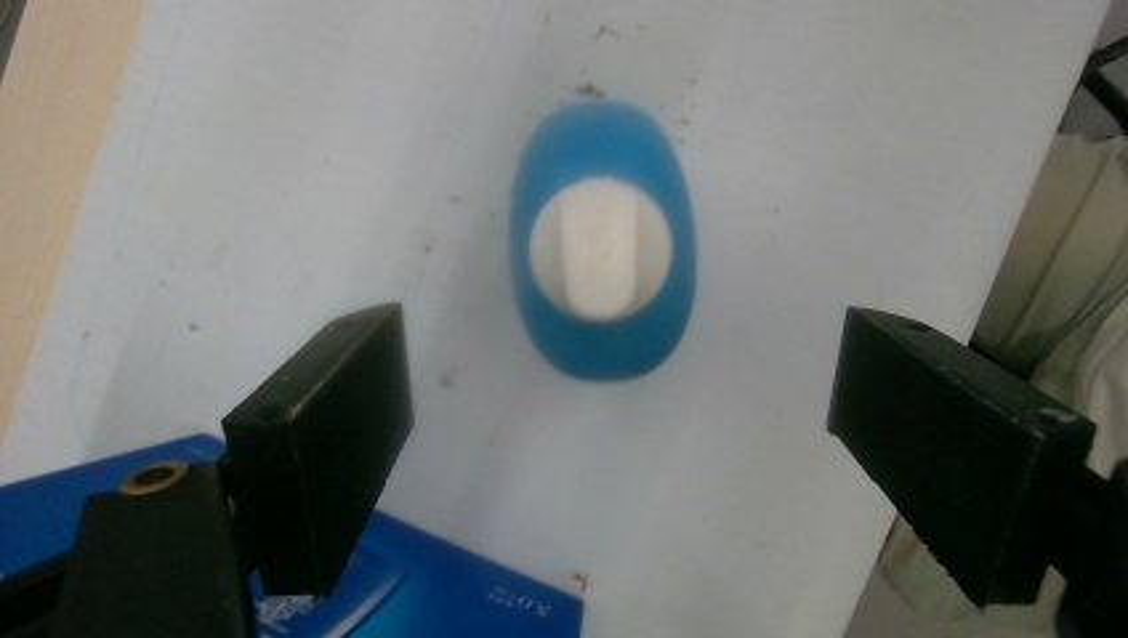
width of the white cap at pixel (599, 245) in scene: 3cm
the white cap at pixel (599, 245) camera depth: 12cm
